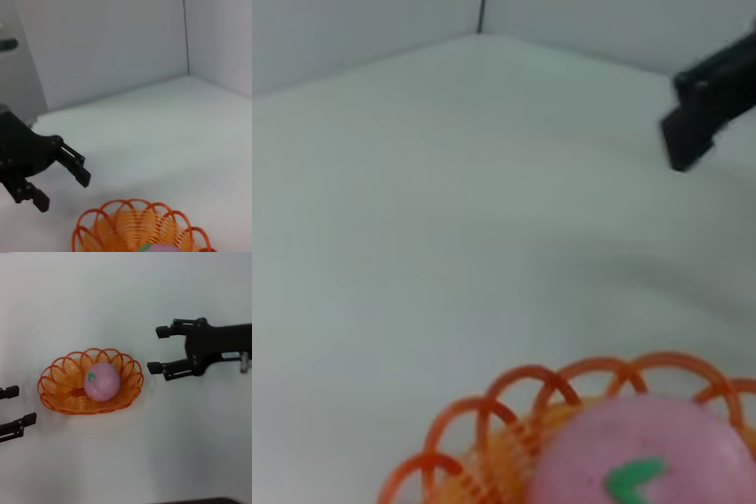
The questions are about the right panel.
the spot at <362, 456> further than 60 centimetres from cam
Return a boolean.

False

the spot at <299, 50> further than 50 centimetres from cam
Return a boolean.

True

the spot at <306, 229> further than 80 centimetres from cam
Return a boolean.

False

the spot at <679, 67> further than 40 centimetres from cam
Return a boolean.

True

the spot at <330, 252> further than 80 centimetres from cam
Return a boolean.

False

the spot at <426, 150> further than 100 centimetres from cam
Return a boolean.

False

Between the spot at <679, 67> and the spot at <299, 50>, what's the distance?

It comes to 30.5 centimetres.

